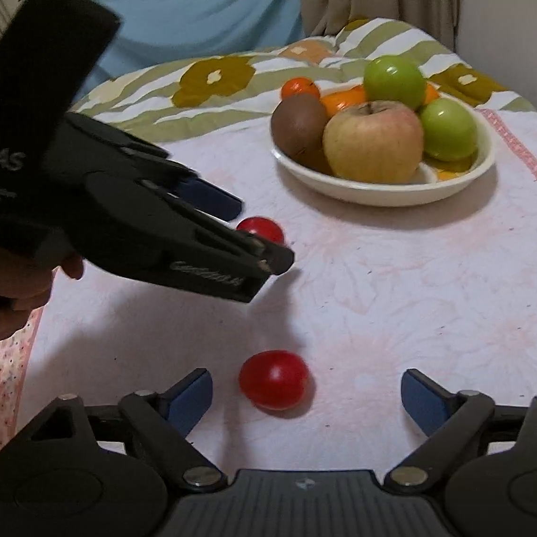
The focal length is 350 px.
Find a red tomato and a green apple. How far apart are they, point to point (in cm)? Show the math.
Red tomato: at (274, 380), depth ≈ 16.2 cm
Green apple: at (392, 77), depth ≈ 23.2 cm
Difference across the image ≈ 22.3 cm
Depth difference = 23.2 - 16.2 = 7.0 cm
Distance = √(difference across the image² + depth difference²) = √(22.3² + 7.0²) = 23.4 cm
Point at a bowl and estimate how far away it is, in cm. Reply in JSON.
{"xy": [423, 190], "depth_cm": 21.1}
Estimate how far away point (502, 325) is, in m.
0.186
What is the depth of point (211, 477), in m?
0.057
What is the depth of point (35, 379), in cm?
19.9
